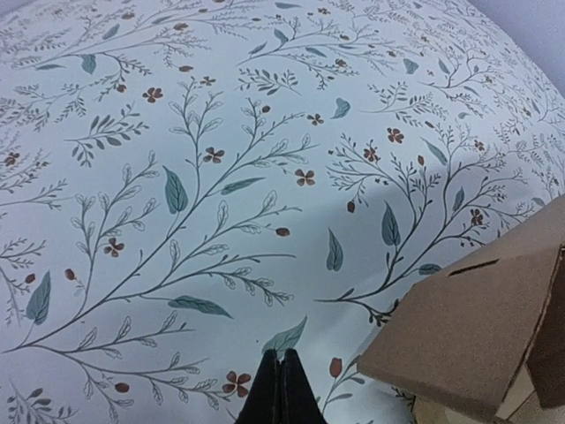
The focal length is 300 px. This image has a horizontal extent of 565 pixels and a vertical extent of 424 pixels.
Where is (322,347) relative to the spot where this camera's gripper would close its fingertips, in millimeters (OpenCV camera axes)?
(23, 24, 60)

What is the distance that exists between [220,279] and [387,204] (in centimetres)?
12.2

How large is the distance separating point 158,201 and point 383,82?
0.743 feet

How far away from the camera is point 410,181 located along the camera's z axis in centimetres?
21.2

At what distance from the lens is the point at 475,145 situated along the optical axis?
0.815ft

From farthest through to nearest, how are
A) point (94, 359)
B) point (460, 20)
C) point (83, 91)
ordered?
point (460, 20) > point (83, 91) > point (94, 359)

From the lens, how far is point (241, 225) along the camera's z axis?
0.579 ft

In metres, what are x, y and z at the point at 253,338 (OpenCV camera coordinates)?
(-0.014, 0.070, 0.149)

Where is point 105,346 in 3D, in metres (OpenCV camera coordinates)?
(-0.095, 0.075, 0.133)

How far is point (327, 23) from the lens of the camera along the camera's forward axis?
0.30 m

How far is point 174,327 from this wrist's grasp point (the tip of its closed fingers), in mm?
78

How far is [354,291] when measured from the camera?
0.556ft

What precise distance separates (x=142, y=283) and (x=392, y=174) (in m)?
0.18

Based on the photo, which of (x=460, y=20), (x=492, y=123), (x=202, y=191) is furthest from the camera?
(x=460, y=20)

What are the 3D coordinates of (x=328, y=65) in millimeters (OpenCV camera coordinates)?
(46, -132, 258)

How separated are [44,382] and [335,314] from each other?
17.6cm

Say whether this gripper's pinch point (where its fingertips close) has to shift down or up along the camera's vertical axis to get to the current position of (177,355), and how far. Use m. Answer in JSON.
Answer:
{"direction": "down", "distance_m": 0.025}

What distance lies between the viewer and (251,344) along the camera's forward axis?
148mm

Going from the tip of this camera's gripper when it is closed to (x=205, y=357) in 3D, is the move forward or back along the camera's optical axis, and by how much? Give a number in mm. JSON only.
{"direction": "forward", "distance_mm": 48}

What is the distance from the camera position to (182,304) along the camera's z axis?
0.15m

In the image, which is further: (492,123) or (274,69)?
(492,123)

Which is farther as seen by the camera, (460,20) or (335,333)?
(460,20)

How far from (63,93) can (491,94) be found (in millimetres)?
472

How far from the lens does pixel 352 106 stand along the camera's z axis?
23.7cm

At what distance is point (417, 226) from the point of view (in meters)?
0.20

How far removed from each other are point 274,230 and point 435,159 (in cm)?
15.3

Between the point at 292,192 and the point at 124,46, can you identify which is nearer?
the point at 292,192
